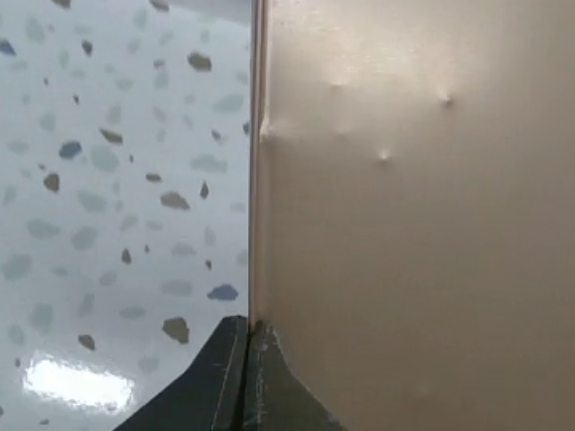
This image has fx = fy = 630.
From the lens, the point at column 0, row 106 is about 43.0 cm away.
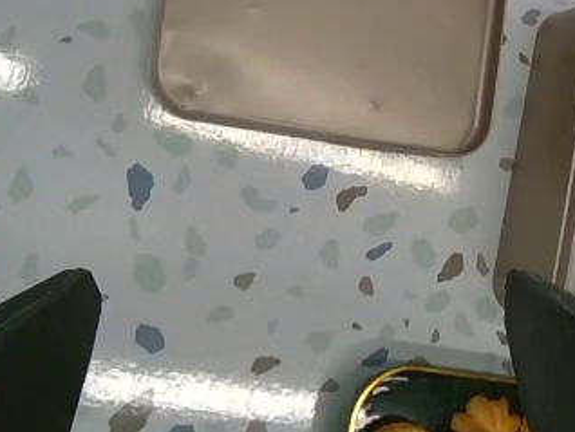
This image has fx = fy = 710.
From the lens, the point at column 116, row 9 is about 33.2 cm away.
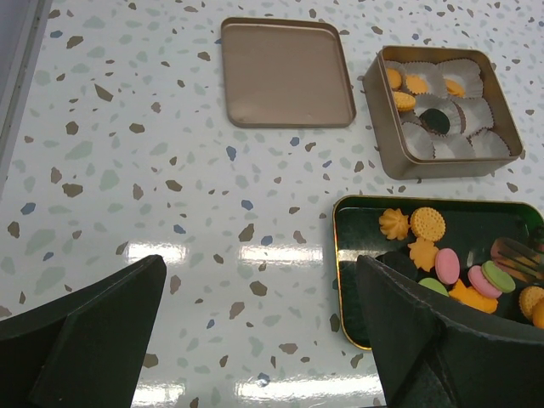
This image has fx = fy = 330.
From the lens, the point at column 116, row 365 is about 10.2 cm away.
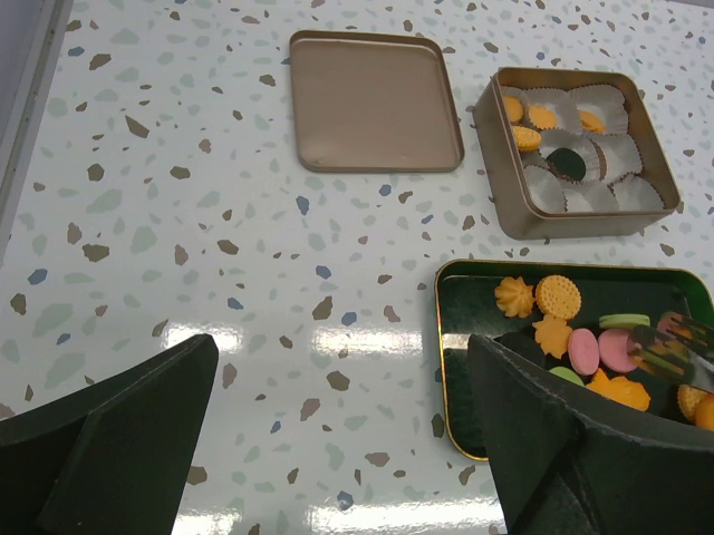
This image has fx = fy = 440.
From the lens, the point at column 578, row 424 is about 7.5 cm away.
